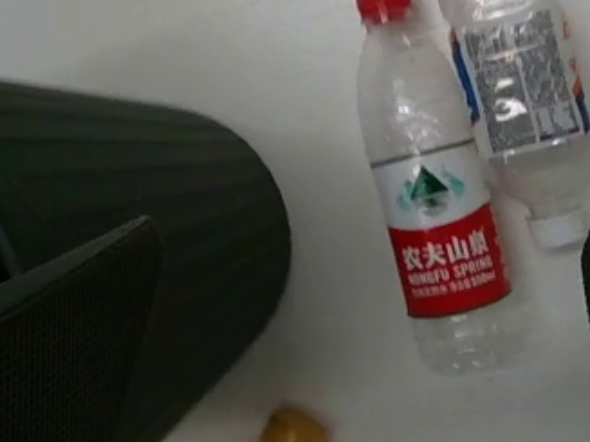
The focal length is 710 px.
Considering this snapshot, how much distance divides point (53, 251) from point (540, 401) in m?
0.321

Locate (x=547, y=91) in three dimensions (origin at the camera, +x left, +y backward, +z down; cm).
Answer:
(-12.9, -34.5, -6.6)

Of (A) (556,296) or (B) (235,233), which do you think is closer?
(B) (235,233)

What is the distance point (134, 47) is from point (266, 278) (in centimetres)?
18.4

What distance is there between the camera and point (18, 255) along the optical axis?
8.59 inches

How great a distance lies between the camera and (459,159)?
375 millimetres

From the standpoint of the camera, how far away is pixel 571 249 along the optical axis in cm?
41.3

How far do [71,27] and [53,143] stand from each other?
0.859ft

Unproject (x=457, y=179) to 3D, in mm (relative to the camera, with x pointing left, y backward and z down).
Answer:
(-88, -374, -22)

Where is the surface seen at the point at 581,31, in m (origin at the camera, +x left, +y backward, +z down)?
(-0.169, -0.390, -0.111)

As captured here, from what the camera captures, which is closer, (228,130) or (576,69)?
(576,69)

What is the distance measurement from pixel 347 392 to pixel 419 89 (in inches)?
8.21

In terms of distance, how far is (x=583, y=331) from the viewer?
419 millimetres

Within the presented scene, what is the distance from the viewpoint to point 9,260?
0.216 metres

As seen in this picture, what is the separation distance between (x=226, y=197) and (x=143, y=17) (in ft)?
0.555

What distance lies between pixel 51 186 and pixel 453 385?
0.296 m

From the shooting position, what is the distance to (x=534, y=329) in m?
0.429

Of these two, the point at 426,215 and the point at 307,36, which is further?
the point at 307,36

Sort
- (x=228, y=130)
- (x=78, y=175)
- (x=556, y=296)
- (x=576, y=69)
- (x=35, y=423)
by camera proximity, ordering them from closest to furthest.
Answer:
(x=35, y=423)
(x=78, y=175)
(x=576, y=69)
(x=556, y=296)
(x=228, y=130)

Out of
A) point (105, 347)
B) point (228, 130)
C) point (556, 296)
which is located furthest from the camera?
point (228, 130)

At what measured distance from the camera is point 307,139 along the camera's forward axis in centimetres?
45.7

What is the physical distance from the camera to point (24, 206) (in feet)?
0.751

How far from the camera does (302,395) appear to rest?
1.601 feet
